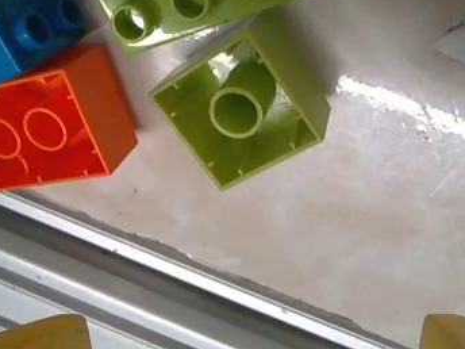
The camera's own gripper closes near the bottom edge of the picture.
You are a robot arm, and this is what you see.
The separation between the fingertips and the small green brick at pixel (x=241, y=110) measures 6cm.
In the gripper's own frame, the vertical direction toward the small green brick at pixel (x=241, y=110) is up.
